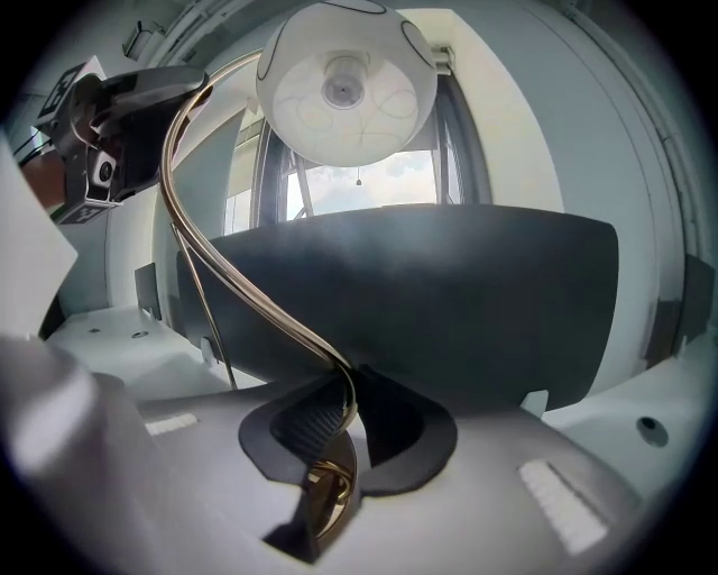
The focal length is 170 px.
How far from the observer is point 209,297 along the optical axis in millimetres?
233

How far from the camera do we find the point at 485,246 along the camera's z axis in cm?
11.9

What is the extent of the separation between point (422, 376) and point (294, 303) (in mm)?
152

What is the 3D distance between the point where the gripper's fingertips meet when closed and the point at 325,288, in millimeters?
80

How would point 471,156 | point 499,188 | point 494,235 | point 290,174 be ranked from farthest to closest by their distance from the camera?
point 290,174
point 471,156
point 499,188
point 494,235

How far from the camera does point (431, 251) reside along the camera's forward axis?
0.435 ft

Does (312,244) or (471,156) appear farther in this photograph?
(471,156)

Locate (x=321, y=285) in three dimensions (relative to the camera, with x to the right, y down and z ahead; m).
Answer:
(-0.035, 0.001, 0.166)

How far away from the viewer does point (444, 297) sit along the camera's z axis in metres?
0.134

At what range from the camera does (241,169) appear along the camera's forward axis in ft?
1.644

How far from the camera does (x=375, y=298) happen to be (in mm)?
151

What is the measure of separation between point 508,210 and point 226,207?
2.375 ft

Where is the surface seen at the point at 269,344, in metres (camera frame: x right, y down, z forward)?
(-0.113, 0.078, 0.200)

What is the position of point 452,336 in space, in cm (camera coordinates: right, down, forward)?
(8.5, 4.6, 13.5)

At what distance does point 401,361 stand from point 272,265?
0.562 feet

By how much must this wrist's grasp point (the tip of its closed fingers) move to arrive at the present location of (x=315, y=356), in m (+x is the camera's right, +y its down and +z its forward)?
(-0.038, 0.026, 0.069)

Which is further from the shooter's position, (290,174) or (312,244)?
(290,174)

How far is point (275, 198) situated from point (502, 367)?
735 millimetres

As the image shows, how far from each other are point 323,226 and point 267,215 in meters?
0.504

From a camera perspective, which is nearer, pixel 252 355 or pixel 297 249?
pixel 297 249

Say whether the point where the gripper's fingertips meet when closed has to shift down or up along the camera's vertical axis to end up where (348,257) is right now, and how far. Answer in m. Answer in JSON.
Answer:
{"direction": "up", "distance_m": 0.078}

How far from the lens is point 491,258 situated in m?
0.118

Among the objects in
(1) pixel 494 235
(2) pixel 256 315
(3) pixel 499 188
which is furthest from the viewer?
(3) pixel 499 188

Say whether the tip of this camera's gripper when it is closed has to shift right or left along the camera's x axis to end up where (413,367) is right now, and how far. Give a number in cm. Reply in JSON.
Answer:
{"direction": "right", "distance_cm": 6.1}

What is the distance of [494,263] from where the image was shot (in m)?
0.118

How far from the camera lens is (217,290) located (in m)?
0.224

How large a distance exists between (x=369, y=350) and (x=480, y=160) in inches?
21.35
